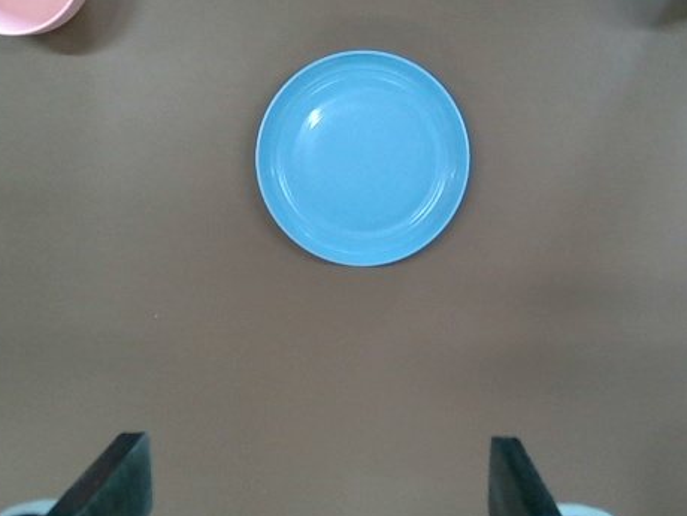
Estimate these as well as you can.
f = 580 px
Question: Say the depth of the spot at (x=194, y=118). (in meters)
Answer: about 0.558 m

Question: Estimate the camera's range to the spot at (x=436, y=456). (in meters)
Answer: about 0.612 m

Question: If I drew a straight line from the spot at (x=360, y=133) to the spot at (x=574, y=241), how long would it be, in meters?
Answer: about 0.236 m

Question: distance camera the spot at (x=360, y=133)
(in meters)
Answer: about 0.548 m

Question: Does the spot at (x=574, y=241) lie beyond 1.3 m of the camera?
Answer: no

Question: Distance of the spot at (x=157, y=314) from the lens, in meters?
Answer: about 0.597 m

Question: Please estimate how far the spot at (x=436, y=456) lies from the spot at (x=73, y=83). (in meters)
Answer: about 0.524 m

